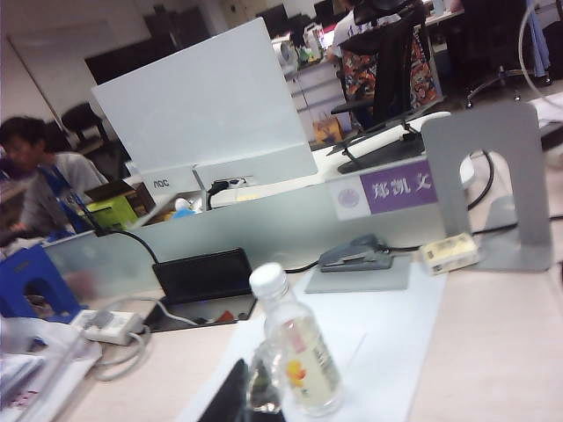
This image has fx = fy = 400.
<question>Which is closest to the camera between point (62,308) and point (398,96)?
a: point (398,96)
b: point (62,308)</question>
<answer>b</answer>
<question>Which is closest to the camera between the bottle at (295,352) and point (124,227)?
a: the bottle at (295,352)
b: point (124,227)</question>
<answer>a</answer>
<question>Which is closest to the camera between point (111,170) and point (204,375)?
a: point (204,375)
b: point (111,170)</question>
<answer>a</answer>
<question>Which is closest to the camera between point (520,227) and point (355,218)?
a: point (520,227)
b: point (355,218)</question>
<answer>a</answer>
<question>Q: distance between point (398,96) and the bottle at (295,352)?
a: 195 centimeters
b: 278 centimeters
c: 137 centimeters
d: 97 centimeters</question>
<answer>c</answer>
